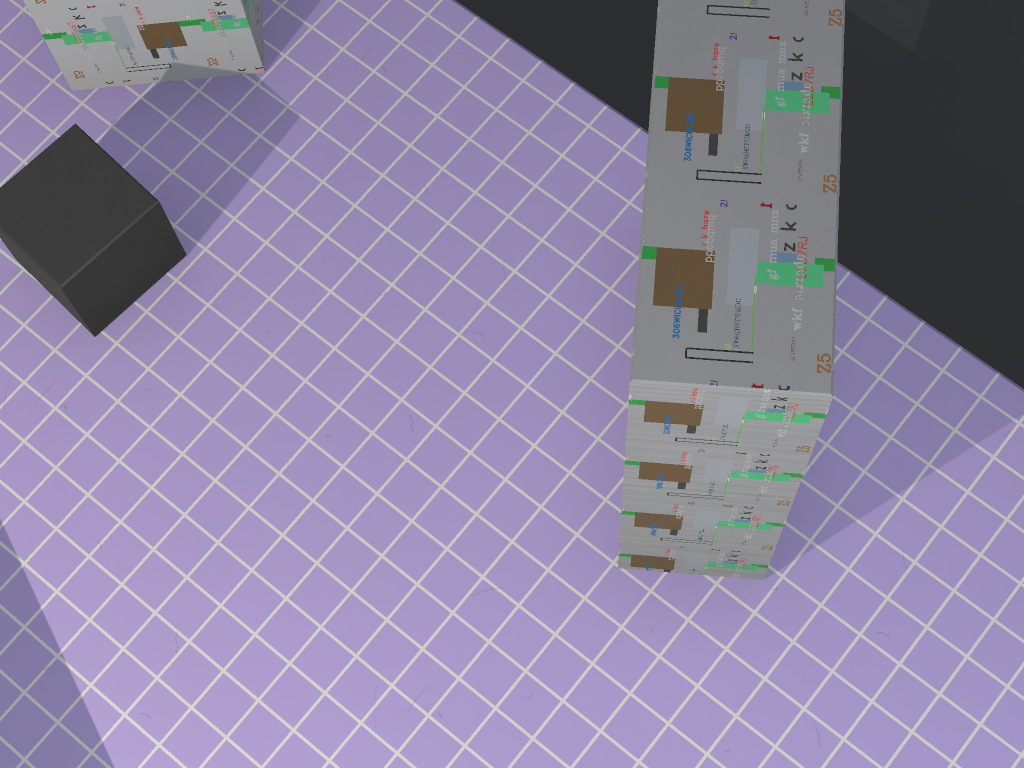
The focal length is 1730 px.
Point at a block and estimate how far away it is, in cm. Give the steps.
Location: (86, 229)
Edges: (28, 164), (143, 293)
Span in the image = sqrt((143 - 28)^2 + (293 - 164)^2) = 173 px
Actual span ≈ 7.2 cm
Depth = focal length * actual span / span in the image = 1730 * 7.2 / 173 = 72.0 cm
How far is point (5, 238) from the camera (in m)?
0.712
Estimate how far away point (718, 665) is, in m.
0.677
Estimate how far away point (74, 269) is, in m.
0.691
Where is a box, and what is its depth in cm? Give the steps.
Location: (733, 281)
Edges: (637, 279), (835, 292)
Span in the image = sqrt((835 - 637)^2 + (292 - 279)^2) = 198 px
Actual span ≈ 5.8 cm
Depth = focal length * actual span / span in the image = 1730 * 5.8 / 198 = 50.7 cm
